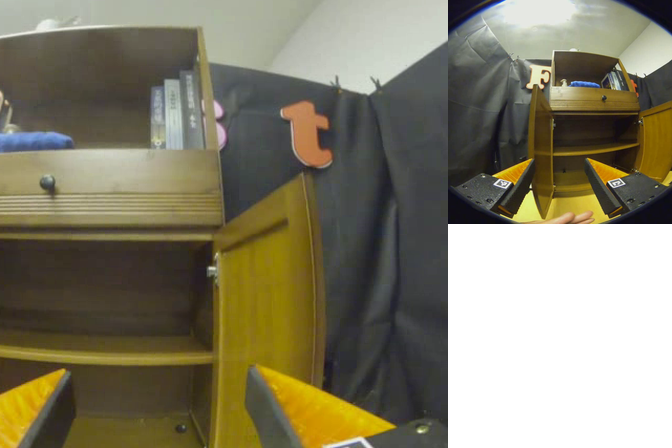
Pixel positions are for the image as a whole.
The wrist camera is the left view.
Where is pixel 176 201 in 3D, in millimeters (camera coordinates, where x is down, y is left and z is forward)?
(-43, 77, 548)

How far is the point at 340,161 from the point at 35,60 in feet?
3.498

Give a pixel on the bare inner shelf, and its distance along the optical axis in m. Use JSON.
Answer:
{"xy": [67, 349], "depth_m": 0.512}

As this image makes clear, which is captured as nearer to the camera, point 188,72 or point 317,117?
point 188,72

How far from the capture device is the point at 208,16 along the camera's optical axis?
2084 millimetres

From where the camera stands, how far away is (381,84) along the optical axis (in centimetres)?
133.6

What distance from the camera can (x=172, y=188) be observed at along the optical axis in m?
0.553

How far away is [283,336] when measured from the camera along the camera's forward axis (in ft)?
0.998

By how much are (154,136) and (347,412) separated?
0.706 m

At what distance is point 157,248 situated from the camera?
614 mm

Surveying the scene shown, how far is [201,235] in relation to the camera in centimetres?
55.1

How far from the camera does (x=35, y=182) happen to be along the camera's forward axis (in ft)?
1.628

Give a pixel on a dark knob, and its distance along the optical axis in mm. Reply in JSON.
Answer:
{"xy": [48, 183], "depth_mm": 483}

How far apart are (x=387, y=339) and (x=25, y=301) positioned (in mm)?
1168

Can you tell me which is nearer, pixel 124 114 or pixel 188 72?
pixel 188 72

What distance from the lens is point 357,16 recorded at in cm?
158.3

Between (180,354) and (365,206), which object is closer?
(180,354)

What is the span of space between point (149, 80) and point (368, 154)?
858 mm

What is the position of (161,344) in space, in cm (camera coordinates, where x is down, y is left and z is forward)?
(28.5, 12.3, 64.8)
